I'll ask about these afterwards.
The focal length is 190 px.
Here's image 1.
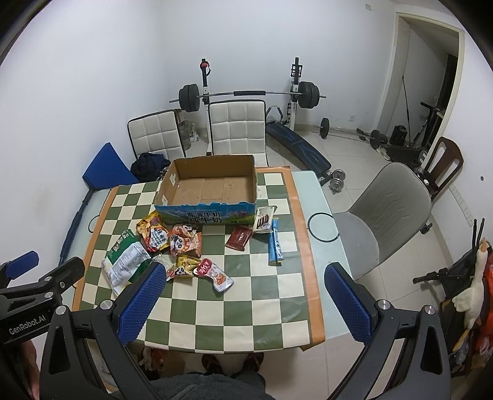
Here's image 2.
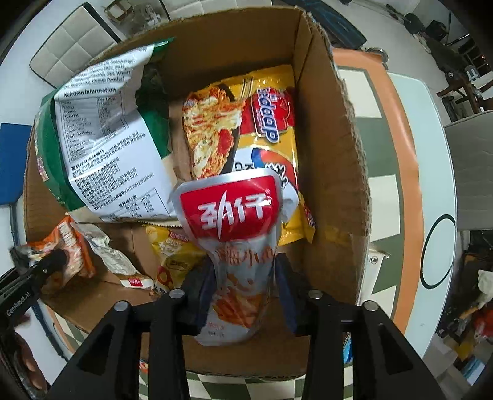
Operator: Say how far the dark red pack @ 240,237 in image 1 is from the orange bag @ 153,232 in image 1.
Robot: 0.298 meters.
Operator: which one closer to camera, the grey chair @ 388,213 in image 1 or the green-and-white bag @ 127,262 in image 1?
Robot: The green-and-white bag.
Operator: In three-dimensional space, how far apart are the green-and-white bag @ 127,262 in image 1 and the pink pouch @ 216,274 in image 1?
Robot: 0.278 meters.
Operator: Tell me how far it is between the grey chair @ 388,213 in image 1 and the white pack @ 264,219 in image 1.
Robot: 0.703 meters.
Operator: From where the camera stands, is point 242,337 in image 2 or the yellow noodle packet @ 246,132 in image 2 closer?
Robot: Point 242,337 in image 2.
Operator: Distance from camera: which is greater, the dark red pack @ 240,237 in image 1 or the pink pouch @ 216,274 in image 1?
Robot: The dark red pack.
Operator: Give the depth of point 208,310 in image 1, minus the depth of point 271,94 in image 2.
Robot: 0.327 meters.
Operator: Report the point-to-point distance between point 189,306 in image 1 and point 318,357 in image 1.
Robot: 0.949 meters.
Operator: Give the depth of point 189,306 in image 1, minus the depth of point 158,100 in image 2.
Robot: 0.334 meters.
